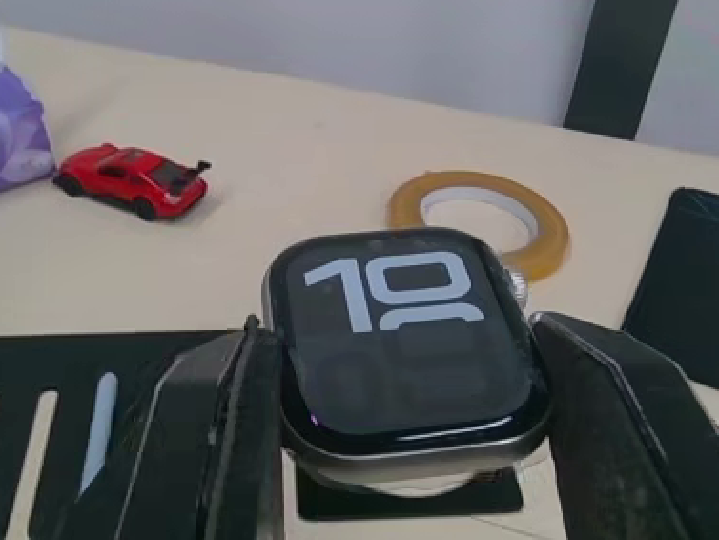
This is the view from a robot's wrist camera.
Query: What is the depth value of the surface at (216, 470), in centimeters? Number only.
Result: 6.7
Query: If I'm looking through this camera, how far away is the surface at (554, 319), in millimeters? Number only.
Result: 101
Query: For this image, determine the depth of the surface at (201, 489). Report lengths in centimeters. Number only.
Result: 6.3
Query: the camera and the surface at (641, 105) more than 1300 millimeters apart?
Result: No.
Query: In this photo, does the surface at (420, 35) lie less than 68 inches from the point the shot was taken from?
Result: Yes.
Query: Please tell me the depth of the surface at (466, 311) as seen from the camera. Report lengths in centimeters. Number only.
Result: 10.7
